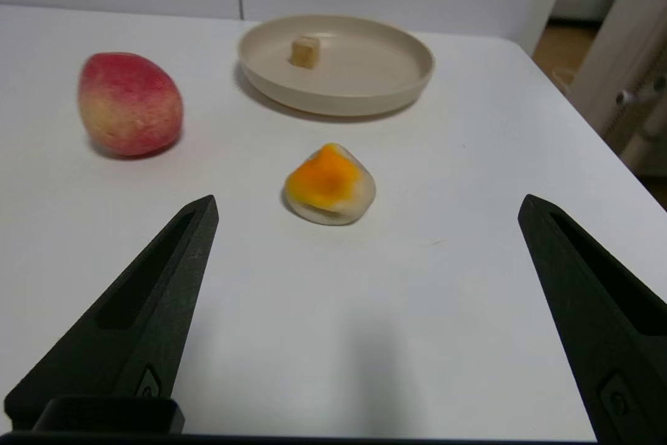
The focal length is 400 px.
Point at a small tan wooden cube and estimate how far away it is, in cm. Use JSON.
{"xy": [306, 47], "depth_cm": 44.2}
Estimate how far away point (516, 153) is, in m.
0.386
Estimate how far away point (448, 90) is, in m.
0.464
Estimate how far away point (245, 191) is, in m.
0.311
